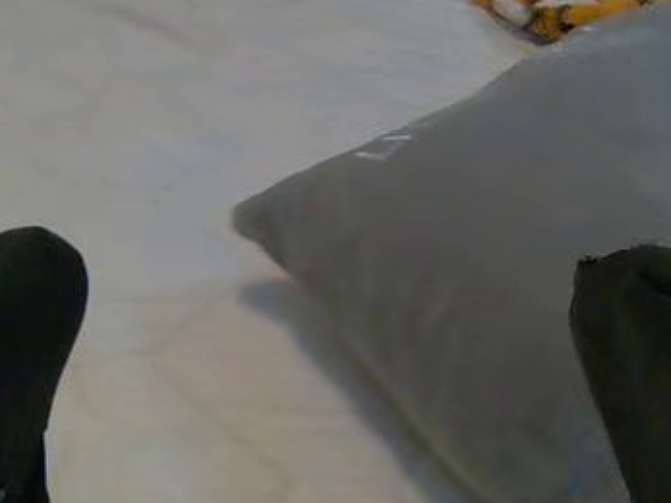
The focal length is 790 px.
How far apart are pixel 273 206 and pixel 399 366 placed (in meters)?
0.088

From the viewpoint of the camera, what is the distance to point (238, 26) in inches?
24.87

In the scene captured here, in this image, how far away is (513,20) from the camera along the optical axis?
2.098 feet

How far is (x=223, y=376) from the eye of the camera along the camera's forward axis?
0.338 m

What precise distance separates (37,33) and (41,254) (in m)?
0.581

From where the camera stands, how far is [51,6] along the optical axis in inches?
25.57

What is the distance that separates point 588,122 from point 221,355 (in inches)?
7.03

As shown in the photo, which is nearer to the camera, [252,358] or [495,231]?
[495,231]

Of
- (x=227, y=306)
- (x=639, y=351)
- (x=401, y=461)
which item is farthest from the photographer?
(x=227, y=306)

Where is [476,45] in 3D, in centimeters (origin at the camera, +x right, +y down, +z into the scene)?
(10.8, -15.9, 61.8)

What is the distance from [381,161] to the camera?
30.2cm

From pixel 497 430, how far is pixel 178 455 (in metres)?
0.128

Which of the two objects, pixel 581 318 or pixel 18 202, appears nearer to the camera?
pixel 581 318

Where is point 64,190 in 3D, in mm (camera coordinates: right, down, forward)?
(-156, -34, 441)

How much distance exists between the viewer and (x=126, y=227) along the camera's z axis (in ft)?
1.364

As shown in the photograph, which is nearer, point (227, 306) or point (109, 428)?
point (109, 428)

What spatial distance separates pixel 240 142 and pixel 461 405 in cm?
28.1

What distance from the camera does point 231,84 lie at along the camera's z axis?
553 millimetres

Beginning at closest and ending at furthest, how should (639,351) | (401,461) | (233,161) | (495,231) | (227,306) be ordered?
(639,351) < (495,231) < (401,461) < (227,306) < (233,161)

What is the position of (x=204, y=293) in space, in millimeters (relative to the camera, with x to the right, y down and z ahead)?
(-64, 20, 378)

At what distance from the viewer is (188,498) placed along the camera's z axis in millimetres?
292

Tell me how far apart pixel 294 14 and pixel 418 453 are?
0.443 m

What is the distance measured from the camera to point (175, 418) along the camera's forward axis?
320mm
